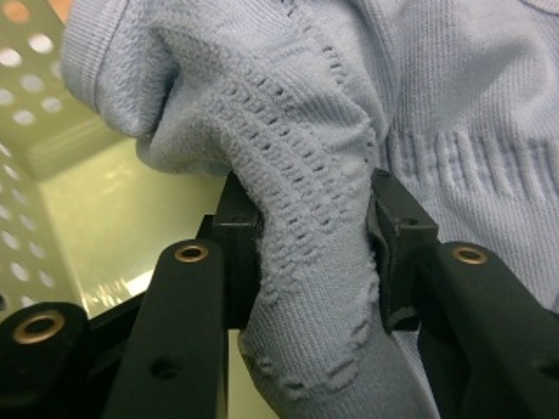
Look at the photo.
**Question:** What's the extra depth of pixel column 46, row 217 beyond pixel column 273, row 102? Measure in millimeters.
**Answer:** Estimated 110 millimetres.

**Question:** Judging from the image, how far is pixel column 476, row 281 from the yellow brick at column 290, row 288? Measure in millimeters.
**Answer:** I can't spot any yellow brick.

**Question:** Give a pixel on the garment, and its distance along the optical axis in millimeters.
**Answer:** column 306, row 175, 86 millimetres

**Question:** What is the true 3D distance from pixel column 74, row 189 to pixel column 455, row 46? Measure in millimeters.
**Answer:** Roughly 193 millimetres in a straight line.

